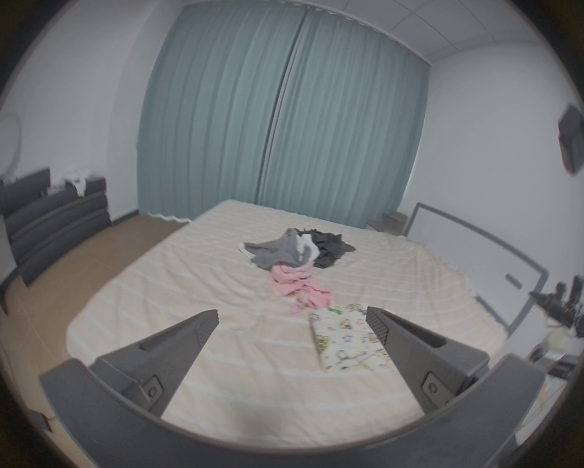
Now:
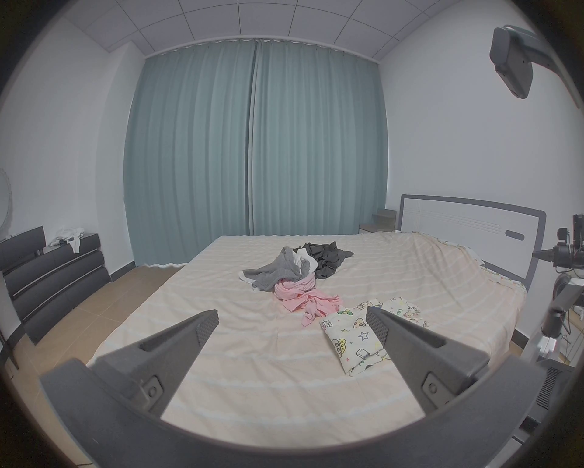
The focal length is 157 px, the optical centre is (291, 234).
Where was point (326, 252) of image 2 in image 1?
[330, 243]
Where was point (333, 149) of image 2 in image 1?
[362, 137]
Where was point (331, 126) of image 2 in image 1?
[366, 113]
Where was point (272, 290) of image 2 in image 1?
[269, 269]
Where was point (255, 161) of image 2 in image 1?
[279, 130]
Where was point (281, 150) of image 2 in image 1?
[308, 124]
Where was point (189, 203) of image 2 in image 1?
[202, 160]
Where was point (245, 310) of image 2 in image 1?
[239, 285]
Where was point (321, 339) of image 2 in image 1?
[306, 330]
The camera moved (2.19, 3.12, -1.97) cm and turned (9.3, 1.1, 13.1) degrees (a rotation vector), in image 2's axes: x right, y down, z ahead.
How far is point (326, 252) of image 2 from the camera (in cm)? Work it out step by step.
Same point in image 1: (330, 243)
Lens distortion: small
Corrected for the turn = (330, 243) rotated by (-9.3, -1.1, -13.1) degrees = (331, 260)
Shift in y = 260 - 252 = 8 px, too small to triangulate
Depth ≈ 76.4 cm
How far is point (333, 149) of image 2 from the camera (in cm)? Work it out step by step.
Same point in image 1: (362, 137)
Lens distortion: too large to triangulate
Depth ≈ 162.3 cm
